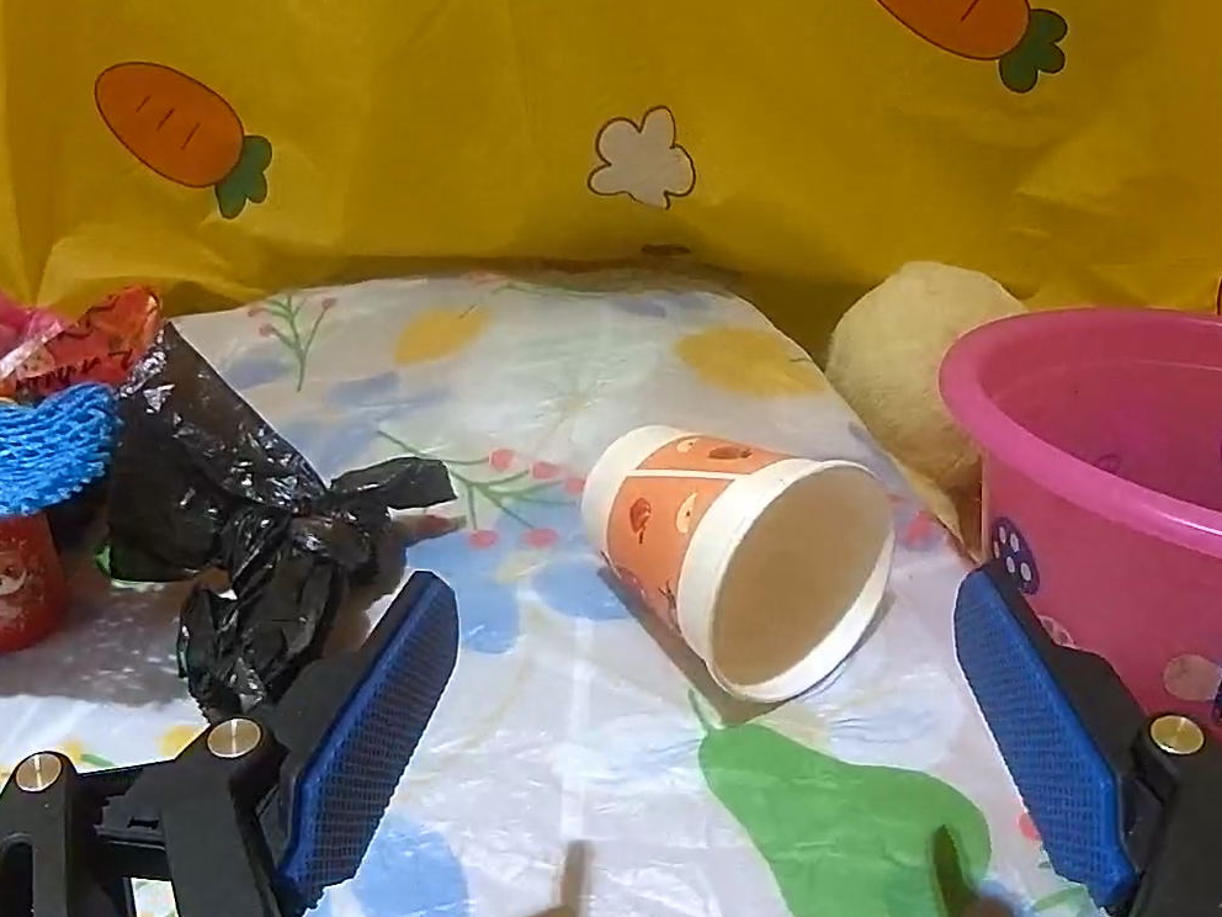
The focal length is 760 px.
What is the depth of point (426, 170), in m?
0.437
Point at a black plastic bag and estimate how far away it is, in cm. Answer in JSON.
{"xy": [216, 503], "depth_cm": 23.7}
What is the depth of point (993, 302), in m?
0.431
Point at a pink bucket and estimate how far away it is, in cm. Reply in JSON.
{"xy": [1140, 492], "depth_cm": 17.0}
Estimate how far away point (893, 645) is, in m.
0.225
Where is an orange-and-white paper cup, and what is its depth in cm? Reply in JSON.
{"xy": [756, 552], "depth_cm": 18.9}
